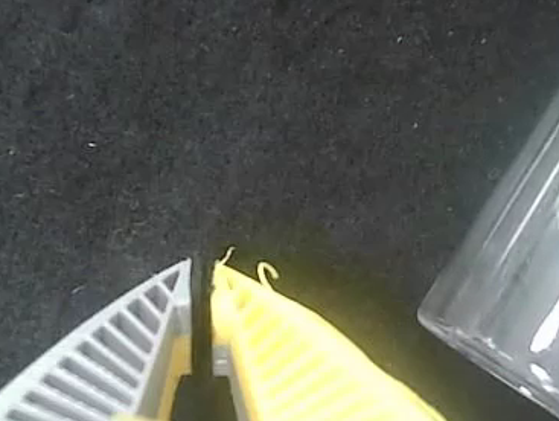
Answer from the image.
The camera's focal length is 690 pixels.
[INFO] the surface at <328, 266> depth (cm): 13.6
[INFO] the surface at <556, 78> depth estimate (cm): 14.1
[INFO] the surface at <486, 417> or the surface at <277, 322> farther away: surface at <486, 417>
